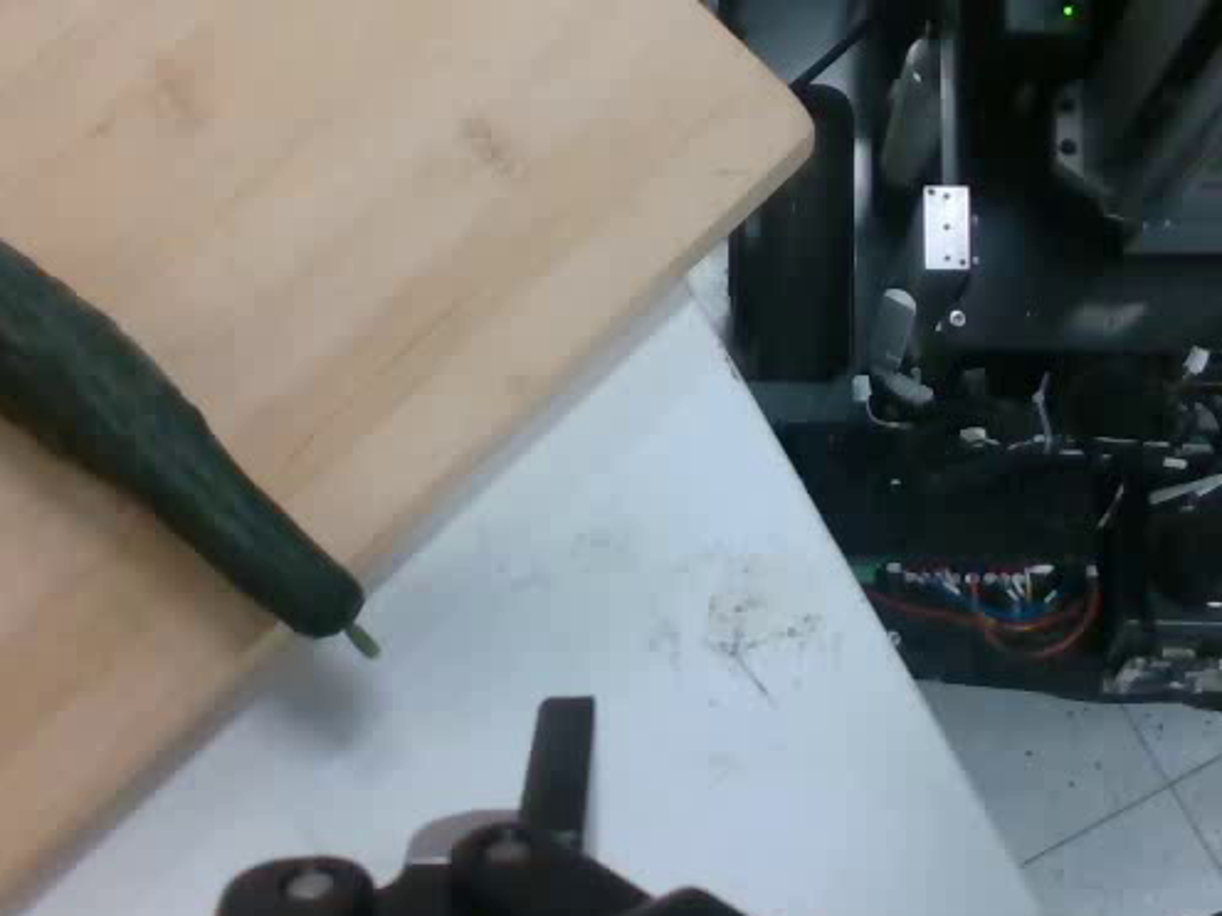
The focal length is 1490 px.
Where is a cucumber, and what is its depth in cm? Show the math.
Position in the image: (80, 411)
Opposite edges: (77, 463), (155, 361)
Apparent span = sqrt((155 - 77)**2 + (463 - 361)**2) = 128 px
Real span ~ 3.2 cm
Distance from the camera = focal length * real span / apparent span = 1490 * 3.2 / 128 = 37.2 cm
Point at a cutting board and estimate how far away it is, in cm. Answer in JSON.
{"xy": [376, 156], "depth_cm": 41.0}
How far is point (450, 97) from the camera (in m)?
0.41
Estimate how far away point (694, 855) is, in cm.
37.6
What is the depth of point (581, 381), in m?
0.40
